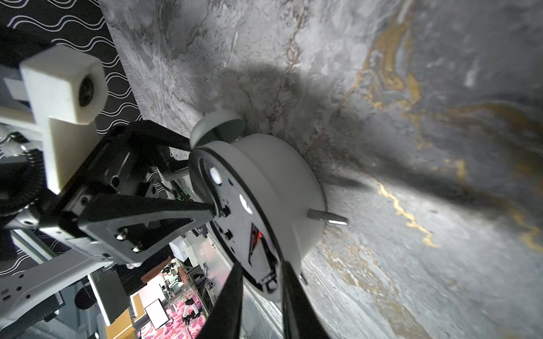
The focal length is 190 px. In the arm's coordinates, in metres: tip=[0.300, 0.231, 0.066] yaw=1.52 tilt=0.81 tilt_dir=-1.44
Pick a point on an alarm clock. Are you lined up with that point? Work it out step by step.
Alarm clock: at (258, 236)
Going straight down, the gripper lands at: (297, 240)
Offset right in the picture ~ -0.018 m
Offset up in the picture ~ -0.002 m
Picture right, in the arm's axes = (cos(yaw), sin(yaw)) = (cos(1.52), sin(1.52)) = (0.051, 0.999)
Picture up, in the arm's axes = (-sin(yaw), cos(yaw)) = (-0.999, 0.051)
Move = offset right * picture right + offset up * picture up = -0.018 * (0.051, 0.999) + (-0.002) * (-0.999, 0.051) = (0.001, -0.018) m
New position = tip + move = (0.300, 0.231) + (0.001, -0.018) = (0.301, 0.213) m
Length of the move = sqrt(0.001**2 + (-0.018)**2) = 0.018 m
Lined up (within 0.02 m)? 0.018 < 0.02, so yes
